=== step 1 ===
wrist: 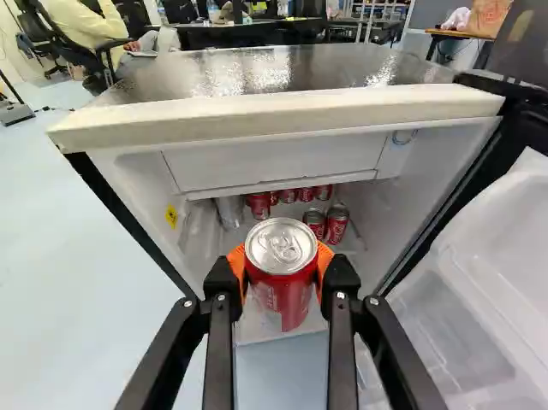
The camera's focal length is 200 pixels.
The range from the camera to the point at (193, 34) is 138.1 centimetres.
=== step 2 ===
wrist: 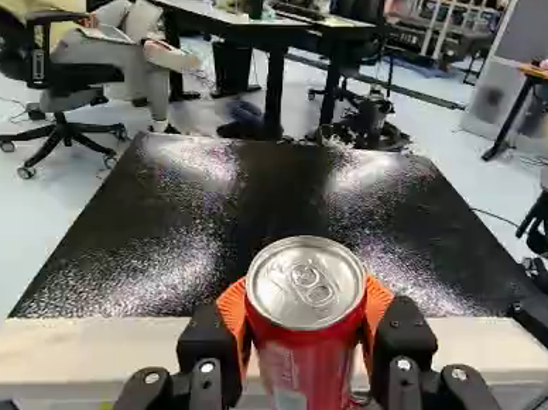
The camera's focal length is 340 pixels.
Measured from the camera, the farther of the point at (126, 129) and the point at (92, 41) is the point at (126, 129).
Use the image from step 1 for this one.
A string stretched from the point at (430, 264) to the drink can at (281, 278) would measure 23.8 centimetres.
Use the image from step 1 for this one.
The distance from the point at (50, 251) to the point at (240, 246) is 147.4 centimetres.
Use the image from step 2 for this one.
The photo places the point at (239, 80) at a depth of 344.9 centimetres.
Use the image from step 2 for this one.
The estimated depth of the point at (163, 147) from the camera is 49.0 centimetres.
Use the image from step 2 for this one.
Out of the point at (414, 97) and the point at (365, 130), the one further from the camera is the point at (414, 97).
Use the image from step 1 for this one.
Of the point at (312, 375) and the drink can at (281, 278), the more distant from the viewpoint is the point at (312, 375).
